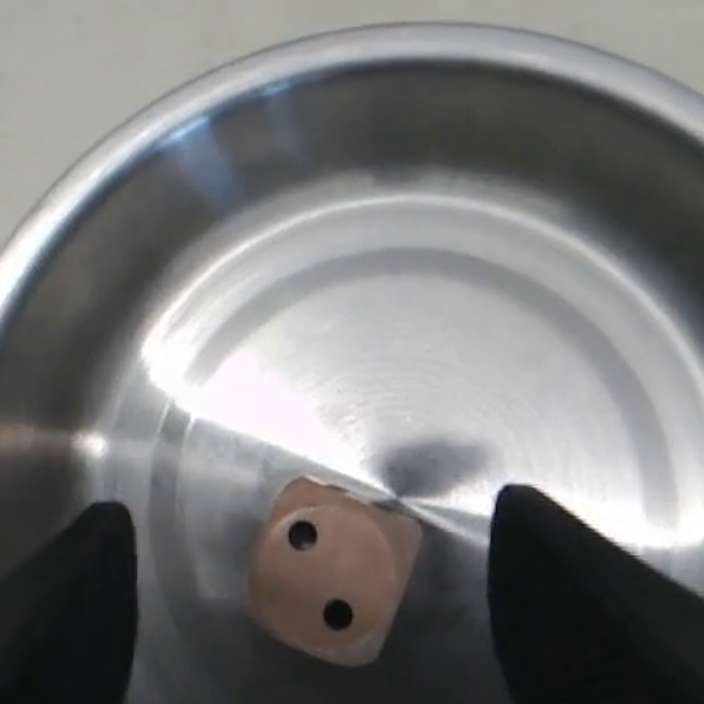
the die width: 2.8 cm
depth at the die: 14.9 cm
